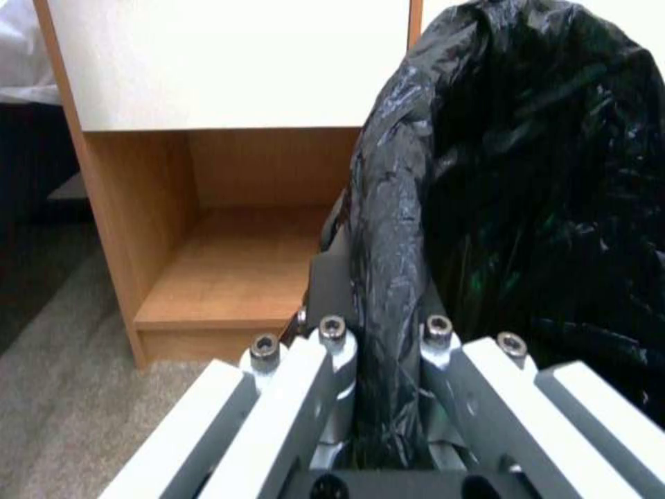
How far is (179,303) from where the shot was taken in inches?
20.37

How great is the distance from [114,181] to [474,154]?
0.450 meters

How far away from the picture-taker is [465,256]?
0.193 meters

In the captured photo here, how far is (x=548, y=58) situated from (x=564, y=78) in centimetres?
1.4

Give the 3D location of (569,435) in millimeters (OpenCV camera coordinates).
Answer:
(44, 26, 62)

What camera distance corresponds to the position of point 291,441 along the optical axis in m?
0.068

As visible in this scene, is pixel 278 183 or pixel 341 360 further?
pixel 278 183

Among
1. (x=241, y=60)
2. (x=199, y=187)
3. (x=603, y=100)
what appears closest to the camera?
(x=603, y=100)

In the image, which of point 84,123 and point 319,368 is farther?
point 84,123

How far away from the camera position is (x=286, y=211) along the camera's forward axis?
716mm

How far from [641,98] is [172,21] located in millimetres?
347

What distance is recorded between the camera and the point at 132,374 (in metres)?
0.512

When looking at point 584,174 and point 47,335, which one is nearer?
point 584,174

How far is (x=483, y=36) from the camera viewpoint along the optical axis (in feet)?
0.443

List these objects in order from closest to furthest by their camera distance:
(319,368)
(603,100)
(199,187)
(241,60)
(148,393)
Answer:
(319,368), (603,100), (241,60), (148,393), (199,187)

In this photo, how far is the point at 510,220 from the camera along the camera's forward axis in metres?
0.185

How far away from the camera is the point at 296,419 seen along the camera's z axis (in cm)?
7.0

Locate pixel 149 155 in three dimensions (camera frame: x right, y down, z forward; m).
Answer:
(-0.284, -0.110, 0.527)

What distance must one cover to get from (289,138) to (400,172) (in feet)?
2.006

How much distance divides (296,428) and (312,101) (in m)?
0.314

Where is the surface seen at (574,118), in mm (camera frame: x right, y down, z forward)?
(114, -46, 158)

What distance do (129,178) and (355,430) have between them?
19.34 inches

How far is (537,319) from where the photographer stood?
201 millimetres
